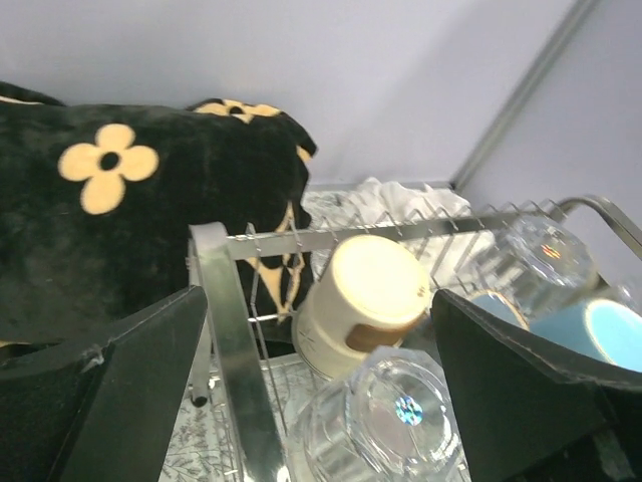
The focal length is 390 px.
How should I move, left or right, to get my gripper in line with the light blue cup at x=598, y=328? right
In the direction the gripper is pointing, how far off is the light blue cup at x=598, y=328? 2.8 cm
